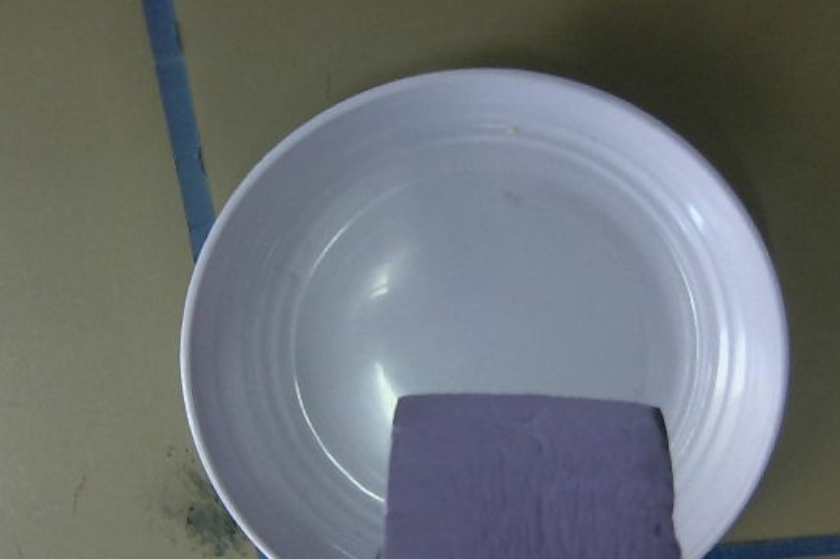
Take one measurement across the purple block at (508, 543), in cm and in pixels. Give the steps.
Actual span ≈ 5.1 cm
Edge pixels: (385, 543), (677, 543)
Span in pixels = 677 - 385 = 292 px
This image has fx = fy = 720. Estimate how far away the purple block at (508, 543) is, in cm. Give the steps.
Distance from the camera = focal length * actual span / span in pixels = 720 * 5.1 / 292 = 12.6 cm
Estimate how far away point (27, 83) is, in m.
0.234
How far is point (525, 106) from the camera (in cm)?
22.0
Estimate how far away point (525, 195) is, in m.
0.241
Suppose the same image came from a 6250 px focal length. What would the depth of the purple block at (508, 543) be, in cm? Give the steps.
Distance from the camera = focal length * actual span / span in pixels = 6250 * 5.1 / 292 = 109.2 cm
